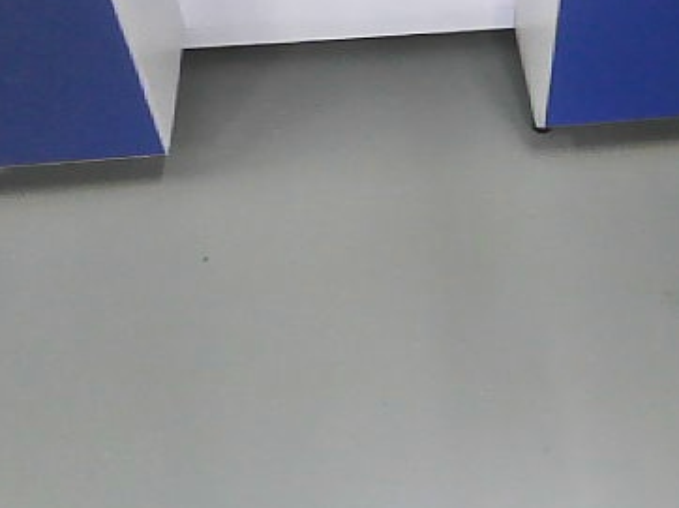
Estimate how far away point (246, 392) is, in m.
1.427
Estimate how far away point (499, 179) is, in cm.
170.0
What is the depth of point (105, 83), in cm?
150.1
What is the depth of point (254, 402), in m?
1.420
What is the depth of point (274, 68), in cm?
190.8
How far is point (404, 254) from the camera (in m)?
1.582
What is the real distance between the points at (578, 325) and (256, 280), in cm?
55.1
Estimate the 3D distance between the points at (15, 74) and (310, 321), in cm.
61.1
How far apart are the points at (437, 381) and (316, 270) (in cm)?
30.4
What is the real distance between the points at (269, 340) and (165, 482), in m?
0.268
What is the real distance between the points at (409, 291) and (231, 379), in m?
0.321
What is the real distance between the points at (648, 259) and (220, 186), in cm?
78.5
